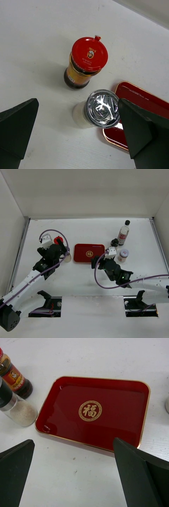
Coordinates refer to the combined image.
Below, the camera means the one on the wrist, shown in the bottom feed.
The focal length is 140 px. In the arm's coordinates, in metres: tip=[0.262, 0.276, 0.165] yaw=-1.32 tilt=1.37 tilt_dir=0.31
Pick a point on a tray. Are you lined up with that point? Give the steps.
Tray: at (98, 412)
Spot straight below the gripper: (98, 466)
Error right in the picture ~ 0.011 m
Error up in the picture ~ 0.120 m
Picture right, in the arm's axes = (cos(yaw), sin(yaw)) = (cos(-1.32), sin(-1.32)) = (0.248, -0.969)
Picture up, in the arm's axes = (-sin(yaw), cos(yaw)) = (0.969, 0.248)
Move = error right * picture right + error up * picture up = 0.011 * (0.248, -0.969) + 0.120 * (0.969, 0.248) = (0.119, 0.019) m
New position = tip + move = (0.262, 0.276) + (0.119, 0.019) = (0.381, 0.295) m
Length of the move = sqrt(0.119**2 + 0.019**2) = 0.121 m
Lined up (within 0.02 m)? 0.121 >= 0.02, so no
